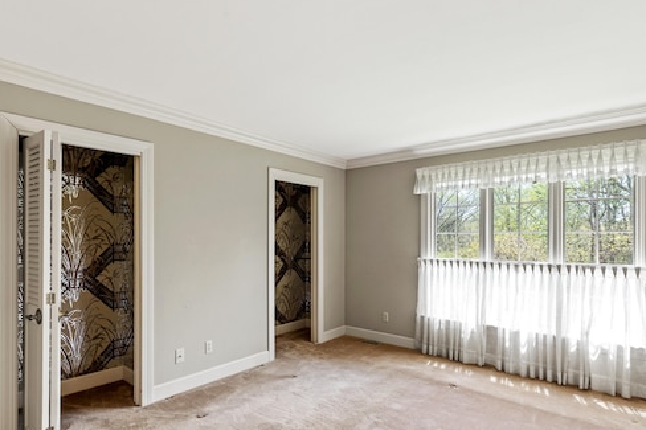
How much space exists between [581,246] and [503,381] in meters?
1.50

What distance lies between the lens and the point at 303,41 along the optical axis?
220 centimetres

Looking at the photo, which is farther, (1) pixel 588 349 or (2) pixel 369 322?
(2) pixel 369 322

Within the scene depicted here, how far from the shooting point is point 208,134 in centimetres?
373

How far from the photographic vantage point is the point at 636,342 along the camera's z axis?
336 cm

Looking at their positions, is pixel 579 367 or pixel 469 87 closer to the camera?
pixel 469 87

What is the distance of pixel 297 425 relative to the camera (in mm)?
2754

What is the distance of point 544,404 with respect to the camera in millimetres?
3180

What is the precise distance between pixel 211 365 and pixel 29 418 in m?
1.50

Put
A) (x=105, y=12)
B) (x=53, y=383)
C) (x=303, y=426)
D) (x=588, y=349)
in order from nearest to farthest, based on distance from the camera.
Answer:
(x=105, y=12) → (x=53, y=383) → (x=303, y=426) → (x=588, y=349)

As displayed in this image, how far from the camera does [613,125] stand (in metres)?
3.58

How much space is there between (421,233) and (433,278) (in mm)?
567

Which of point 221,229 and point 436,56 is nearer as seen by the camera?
point 436,56

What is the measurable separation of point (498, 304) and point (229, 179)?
3125 millimetres

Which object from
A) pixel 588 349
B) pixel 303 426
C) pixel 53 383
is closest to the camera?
pixel 53 383

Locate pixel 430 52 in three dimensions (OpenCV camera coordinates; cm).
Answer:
(63, -94, 233)

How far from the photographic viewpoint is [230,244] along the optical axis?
3.88 meters

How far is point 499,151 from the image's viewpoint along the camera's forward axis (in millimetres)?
4245

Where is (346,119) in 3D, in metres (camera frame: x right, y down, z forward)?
(0.21, -0.86, 3.59)

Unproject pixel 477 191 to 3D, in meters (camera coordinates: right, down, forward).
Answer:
(1.74, -0.25, 4.42)

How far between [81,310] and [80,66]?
220 cm

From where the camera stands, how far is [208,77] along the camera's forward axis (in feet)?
8.81

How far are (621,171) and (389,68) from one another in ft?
8.10
